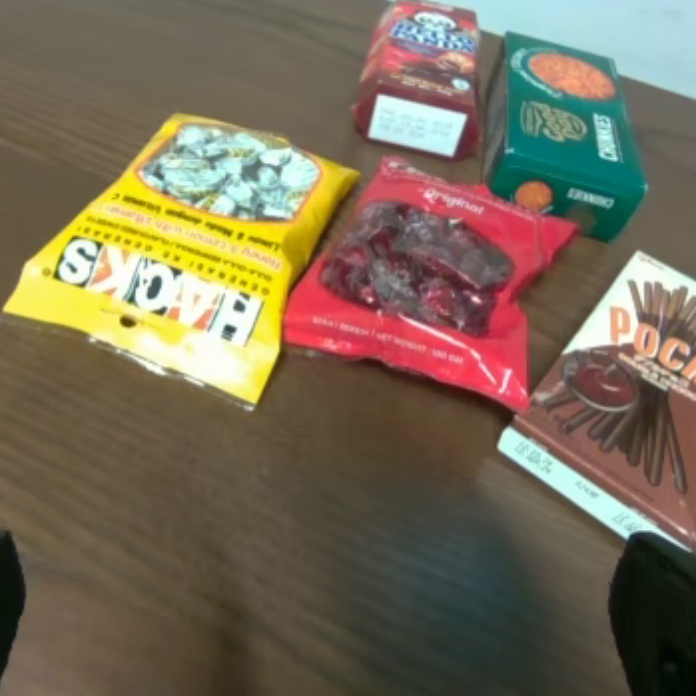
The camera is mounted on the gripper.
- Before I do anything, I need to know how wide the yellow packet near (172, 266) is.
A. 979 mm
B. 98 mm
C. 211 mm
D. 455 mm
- B
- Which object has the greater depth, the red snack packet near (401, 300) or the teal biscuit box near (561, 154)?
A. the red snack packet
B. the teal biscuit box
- B
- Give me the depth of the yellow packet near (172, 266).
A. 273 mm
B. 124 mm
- A
